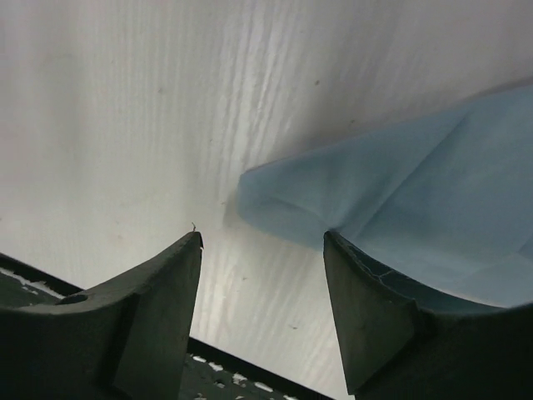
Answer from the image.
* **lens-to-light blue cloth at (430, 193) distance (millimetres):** 130
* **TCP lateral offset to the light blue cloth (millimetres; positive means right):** +68
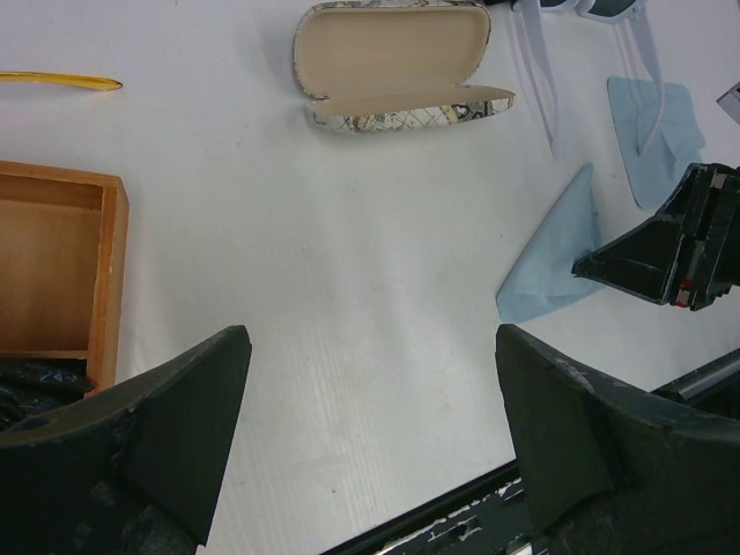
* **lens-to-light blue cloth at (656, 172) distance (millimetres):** 461
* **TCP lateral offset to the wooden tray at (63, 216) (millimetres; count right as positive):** -170
